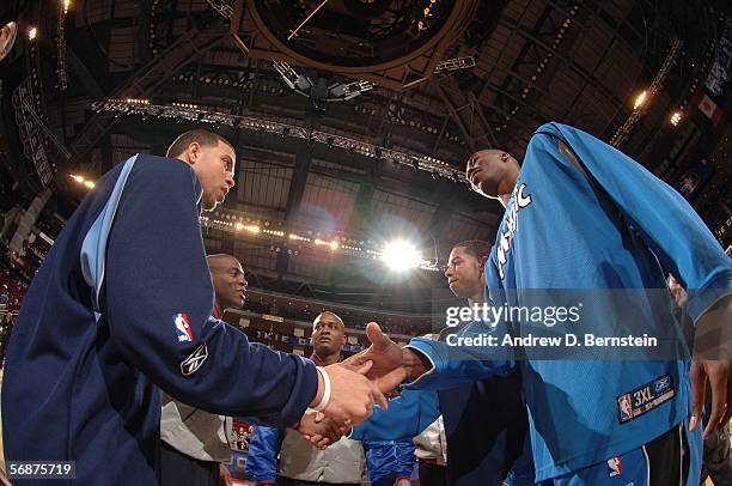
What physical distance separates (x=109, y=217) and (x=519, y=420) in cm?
177

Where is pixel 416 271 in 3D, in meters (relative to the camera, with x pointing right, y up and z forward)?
(1.81, -1.00, 17.20)

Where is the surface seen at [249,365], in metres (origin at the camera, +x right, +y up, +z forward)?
(-0.32, -0.34, 1.33)

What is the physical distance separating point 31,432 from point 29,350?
0.21 m

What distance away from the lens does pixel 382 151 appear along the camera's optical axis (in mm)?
12305

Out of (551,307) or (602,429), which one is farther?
(551,307)

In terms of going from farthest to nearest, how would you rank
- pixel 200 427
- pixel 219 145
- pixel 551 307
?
pixel 200 427 → pixel 219 145 → pixel 551 307

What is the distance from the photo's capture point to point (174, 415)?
3.17 metres

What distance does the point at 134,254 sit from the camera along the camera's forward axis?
49.9 inches

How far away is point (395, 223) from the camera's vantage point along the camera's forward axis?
15.2 m

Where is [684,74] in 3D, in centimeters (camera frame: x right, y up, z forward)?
(641, 338, 973)

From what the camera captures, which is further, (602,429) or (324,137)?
(324,137)

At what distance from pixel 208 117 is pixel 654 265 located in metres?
11.7

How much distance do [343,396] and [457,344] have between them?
1.50ft

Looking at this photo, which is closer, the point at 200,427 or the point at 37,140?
the point at 200,427

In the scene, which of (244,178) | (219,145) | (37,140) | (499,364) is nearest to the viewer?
(499,364)

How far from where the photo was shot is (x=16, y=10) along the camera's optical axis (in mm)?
7906

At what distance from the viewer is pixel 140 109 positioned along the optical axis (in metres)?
11.4

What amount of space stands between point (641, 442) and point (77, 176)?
14427 millimetres

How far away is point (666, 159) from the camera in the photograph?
37.1 ft

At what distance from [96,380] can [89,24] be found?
12.0 metres

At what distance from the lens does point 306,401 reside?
1396 mm

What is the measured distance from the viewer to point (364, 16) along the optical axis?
3.95 meters
